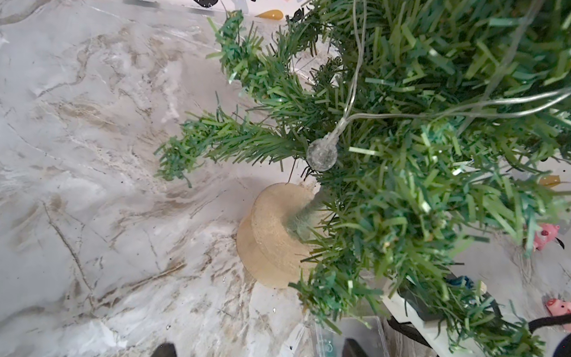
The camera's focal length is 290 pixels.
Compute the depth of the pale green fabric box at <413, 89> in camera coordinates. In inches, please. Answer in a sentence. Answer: I'd need a view that shows the pale green fabric box, and this one doesn't.
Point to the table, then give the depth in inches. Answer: <8, 145>, 10.1in
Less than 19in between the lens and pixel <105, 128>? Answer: Yes.
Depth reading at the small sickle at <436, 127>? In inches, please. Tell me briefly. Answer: I don't see any small sickle in this image.
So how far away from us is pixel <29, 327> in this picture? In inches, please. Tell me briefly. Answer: About 8.0in from the camera.
